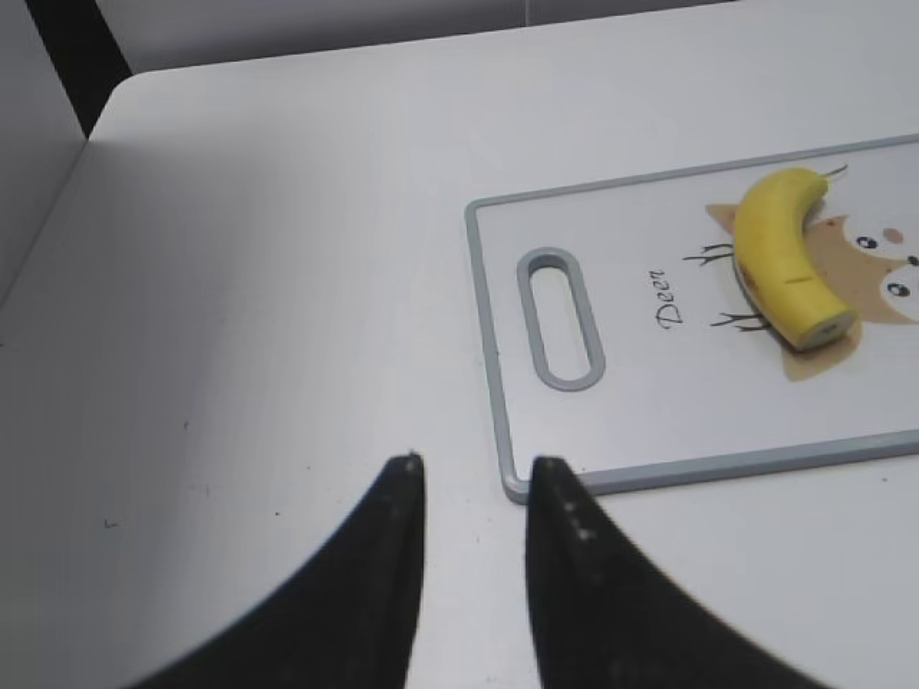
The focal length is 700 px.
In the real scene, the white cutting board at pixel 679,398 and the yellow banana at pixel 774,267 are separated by 92 mm, point to point.
